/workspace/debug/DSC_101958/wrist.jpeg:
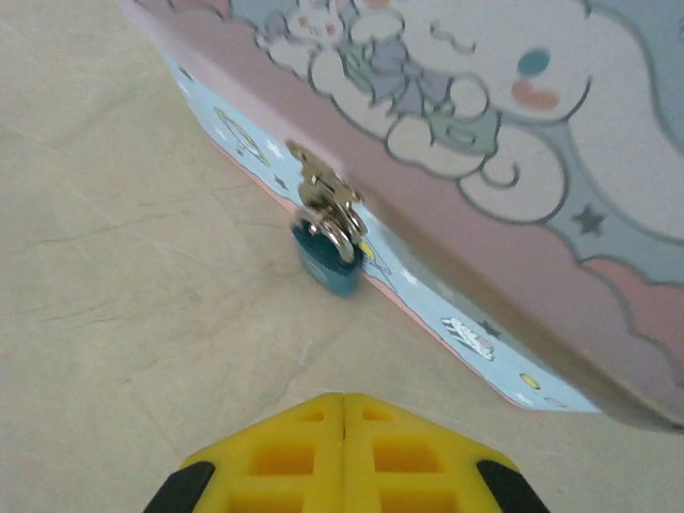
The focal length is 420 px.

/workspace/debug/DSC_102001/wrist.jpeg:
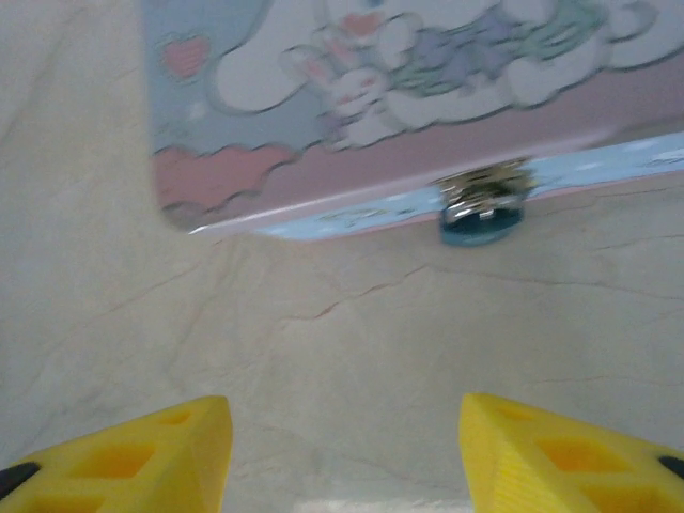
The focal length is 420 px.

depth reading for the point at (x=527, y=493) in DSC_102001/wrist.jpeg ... 62mm.
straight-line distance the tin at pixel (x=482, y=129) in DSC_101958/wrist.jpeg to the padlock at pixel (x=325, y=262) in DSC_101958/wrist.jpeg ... 60mm.
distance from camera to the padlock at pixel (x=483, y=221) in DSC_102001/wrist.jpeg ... 131mm.
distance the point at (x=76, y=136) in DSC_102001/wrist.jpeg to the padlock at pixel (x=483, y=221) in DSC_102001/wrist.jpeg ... 239mm.
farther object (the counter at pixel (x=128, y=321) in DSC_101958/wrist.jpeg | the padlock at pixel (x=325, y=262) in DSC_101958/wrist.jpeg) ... The counter.
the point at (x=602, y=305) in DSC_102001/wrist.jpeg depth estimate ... 139mm.
